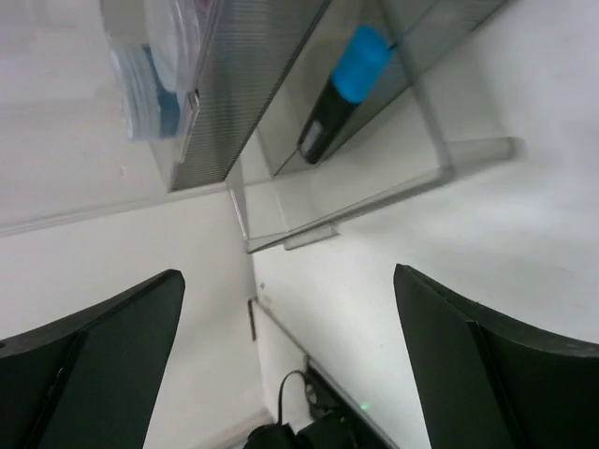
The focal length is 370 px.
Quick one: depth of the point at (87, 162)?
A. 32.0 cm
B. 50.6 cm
B.
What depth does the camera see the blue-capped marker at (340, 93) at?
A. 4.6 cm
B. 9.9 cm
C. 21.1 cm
C.
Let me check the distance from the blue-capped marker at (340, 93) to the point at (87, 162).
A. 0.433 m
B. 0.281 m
A.
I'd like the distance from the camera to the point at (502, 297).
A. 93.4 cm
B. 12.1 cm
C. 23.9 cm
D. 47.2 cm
C.
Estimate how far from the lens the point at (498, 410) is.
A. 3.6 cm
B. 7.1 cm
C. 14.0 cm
B.
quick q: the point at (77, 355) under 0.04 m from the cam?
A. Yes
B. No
B.
